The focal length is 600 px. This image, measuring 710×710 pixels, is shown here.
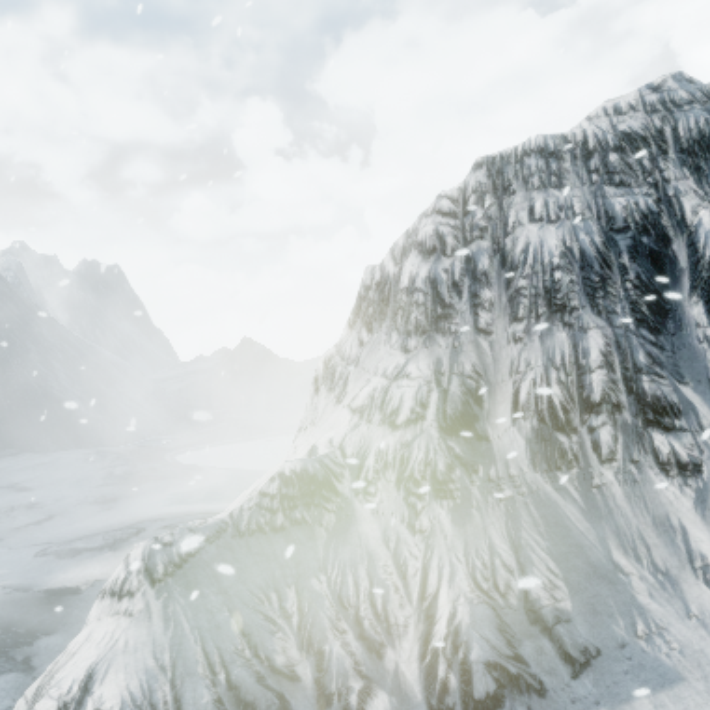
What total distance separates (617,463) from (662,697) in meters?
1.92

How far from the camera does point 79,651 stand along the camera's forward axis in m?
3.85

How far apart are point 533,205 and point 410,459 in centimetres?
339

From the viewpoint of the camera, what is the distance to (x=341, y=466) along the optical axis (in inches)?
215

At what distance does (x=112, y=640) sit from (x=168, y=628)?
37 cm

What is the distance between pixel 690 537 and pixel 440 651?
7.17ft

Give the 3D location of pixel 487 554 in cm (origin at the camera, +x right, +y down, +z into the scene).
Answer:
(97, 151, 446)

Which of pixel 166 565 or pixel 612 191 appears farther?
pixel 612 191

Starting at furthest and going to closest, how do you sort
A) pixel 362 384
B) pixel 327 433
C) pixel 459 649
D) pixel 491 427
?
pixel 362 384 → pixel 327 433 → pixel 491 427 → pixel 459 649

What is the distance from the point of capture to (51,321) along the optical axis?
28.4 meters

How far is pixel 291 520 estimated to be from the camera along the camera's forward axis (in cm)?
496

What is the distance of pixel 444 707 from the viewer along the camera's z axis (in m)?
3.47

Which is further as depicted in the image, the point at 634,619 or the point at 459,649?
the point at 634,619

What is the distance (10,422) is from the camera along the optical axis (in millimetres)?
20768

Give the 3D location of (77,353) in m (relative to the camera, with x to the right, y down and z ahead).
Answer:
(-12.82, -0.01, 26.61)

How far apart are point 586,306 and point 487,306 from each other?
95 cm

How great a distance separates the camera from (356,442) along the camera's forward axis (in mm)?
5747

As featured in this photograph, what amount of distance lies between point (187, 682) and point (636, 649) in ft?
9.26

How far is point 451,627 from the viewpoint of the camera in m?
3.84

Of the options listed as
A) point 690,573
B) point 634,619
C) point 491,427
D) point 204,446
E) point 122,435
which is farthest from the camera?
point 122,435

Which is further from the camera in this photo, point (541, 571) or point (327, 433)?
point (327, 433)

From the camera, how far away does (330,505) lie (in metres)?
5.10

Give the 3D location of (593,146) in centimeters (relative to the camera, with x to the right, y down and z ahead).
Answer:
(270, -236, 717)
